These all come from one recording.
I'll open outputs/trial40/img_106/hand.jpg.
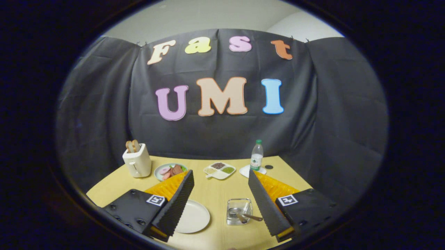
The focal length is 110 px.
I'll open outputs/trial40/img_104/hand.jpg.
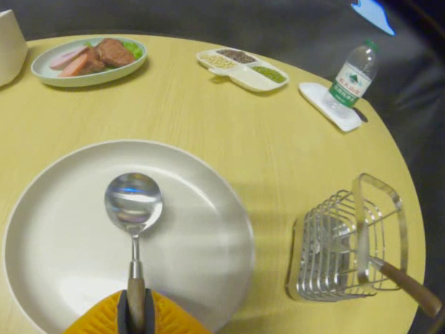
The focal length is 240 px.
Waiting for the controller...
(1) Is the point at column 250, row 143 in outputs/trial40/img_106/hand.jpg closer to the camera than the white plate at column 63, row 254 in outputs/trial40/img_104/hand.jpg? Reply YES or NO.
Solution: NO
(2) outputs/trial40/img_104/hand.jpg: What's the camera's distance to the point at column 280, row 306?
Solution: 18.6 centimetres
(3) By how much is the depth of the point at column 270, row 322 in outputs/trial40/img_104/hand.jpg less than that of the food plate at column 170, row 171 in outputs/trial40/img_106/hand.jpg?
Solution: 39.5 centimetres
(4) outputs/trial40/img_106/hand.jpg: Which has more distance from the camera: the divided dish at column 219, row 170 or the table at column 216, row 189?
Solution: the divided dish
